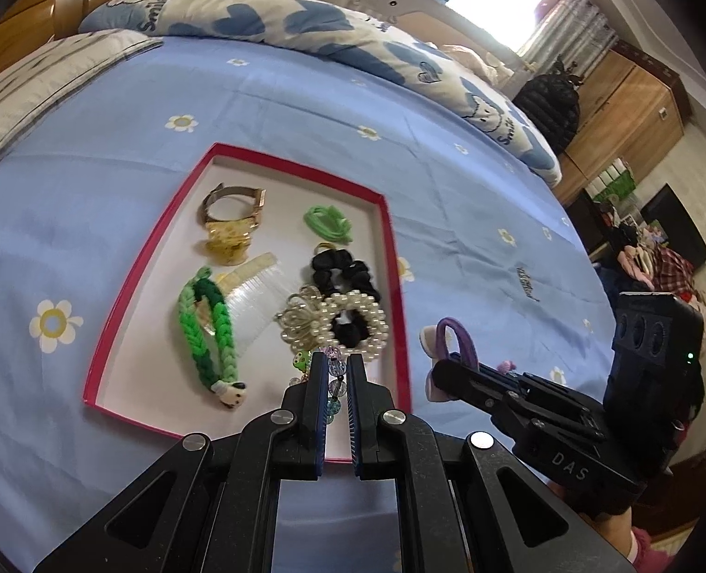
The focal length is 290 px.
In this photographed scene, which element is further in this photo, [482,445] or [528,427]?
[528,427]

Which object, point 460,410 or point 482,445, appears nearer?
point 482,445

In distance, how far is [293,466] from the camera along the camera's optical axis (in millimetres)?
63

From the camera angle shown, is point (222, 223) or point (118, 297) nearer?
point (118, 297)

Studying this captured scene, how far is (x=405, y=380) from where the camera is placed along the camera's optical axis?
20.7 centimetres

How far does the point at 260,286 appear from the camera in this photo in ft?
0.737

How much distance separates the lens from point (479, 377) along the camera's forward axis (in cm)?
14.4

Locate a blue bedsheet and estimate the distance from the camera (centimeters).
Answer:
[117,183], 20.6 centimeters

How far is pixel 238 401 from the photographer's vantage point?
6.37 inches

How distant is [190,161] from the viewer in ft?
0.869

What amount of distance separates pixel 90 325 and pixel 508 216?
2.374 feet

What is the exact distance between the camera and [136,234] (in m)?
0.194

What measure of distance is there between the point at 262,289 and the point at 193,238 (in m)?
0.079

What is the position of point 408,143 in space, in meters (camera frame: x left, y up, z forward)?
(-0.116, 0.288, 0.521)

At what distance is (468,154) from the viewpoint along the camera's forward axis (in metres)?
0.677

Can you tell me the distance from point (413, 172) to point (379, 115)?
0.674 feet

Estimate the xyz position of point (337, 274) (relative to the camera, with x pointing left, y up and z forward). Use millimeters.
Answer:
(13, 10, 250)

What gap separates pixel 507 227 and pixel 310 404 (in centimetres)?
59.1
